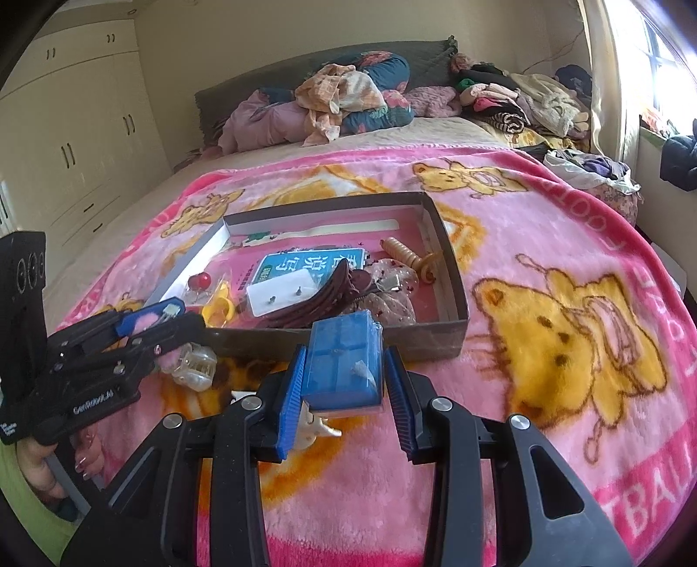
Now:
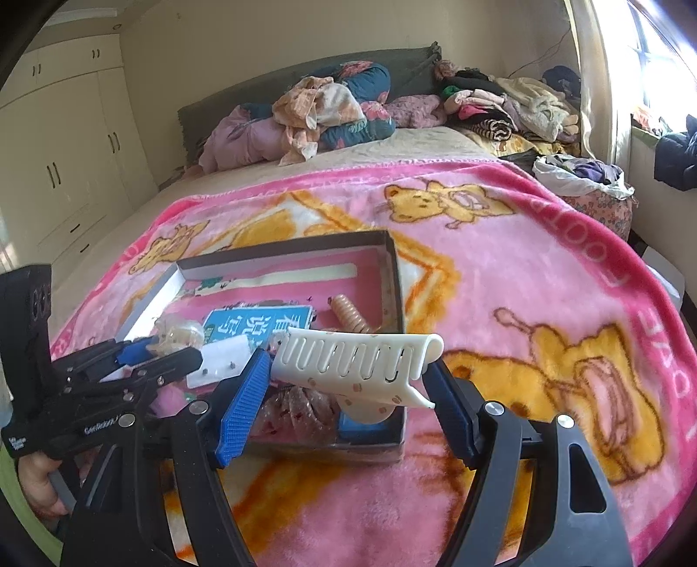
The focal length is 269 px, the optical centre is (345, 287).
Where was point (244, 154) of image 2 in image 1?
[266, 135]
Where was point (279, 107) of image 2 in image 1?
[302, 91]
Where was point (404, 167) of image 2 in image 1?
[426, 150]
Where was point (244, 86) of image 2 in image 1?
[262, 71]
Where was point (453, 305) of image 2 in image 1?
[483, 250]
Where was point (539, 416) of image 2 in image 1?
[560, 329]
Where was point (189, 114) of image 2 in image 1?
[206, 98]
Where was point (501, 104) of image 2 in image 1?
[515, 98]
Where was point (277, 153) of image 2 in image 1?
[300, 135]
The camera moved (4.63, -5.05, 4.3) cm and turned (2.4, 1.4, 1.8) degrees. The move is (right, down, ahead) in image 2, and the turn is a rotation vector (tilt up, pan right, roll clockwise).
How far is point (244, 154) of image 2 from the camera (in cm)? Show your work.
Same point in image 1: (266, 135)
Lens distortion: too large to triangulate
Depth by eye ~ 115.5 cm
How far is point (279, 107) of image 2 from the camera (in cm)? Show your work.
Same point in image 1: (302, 91)
Lens distortion: too large to triangulate
Depth by eye ~ 100.8 cm
